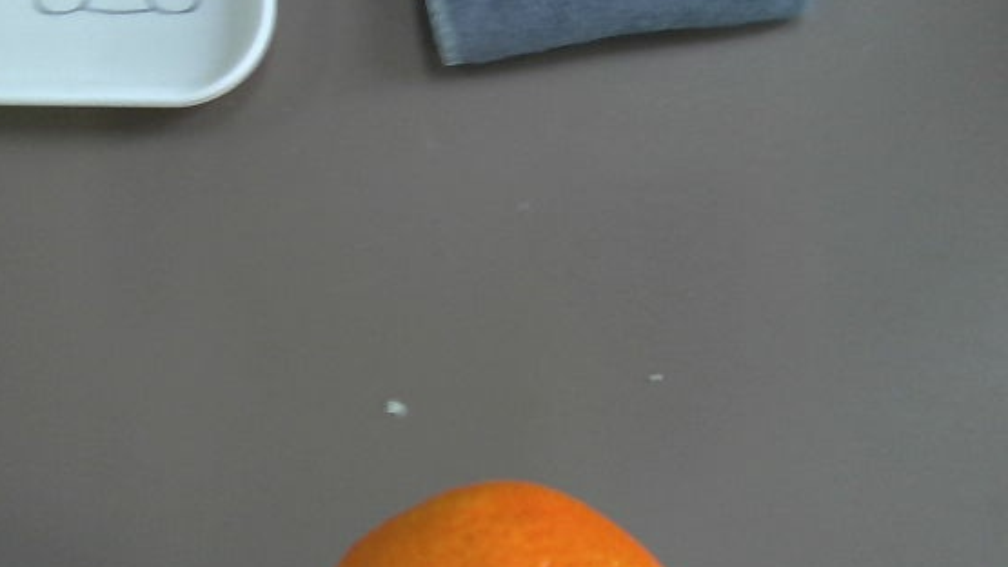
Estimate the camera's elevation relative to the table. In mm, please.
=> approx. 276 mm
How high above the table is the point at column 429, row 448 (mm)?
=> approx. 0 mm
